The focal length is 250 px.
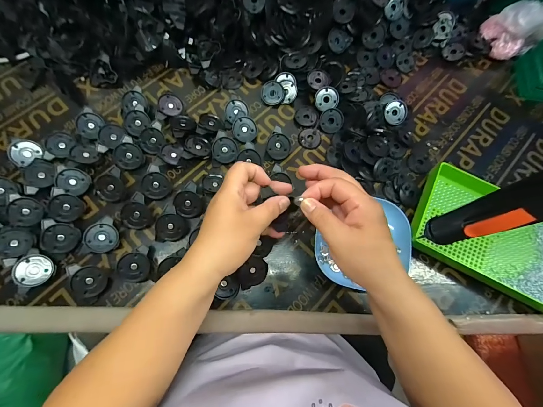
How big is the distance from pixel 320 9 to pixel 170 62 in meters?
0.29

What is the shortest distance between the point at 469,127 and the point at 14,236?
2.595 feet

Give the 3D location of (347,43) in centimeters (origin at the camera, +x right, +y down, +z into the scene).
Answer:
(14.7, -31.0, 47.7)

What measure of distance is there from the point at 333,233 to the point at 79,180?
40.1 centimetres

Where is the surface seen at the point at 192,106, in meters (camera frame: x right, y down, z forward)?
(-0.148, -0.181, 0.461)

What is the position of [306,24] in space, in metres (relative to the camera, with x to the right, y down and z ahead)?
(0.065, -0.334, 0.457)

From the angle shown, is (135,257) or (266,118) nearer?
(135,257)

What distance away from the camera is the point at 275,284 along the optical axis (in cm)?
37.2

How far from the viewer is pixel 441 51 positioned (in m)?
0.51

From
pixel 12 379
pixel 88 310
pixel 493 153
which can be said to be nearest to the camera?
pixel 88 310

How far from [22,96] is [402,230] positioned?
0.71 metres

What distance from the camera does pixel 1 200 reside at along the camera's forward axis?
0.38 m

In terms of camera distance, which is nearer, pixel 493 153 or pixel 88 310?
pixel 88 310

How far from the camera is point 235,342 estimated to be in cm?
35.6

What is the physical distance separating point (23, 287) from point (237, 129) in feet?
1.27

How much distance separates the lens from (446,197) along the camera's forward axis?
0.41 metres

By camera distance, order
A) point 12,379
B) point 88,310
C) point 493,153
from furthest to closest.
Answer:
point 12,379 → point 493,153 → point 88,310

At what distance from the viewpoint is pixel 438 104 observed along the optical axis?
0.48 meters

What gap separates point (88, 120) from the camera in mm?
418

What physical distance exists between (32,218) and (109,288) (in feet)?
0.53

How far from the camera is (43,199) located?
38.9cm

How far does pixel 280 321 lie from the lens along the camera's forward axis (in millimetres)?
349

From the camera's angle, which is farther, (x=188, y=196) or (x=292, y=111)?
(x=292, y=111)
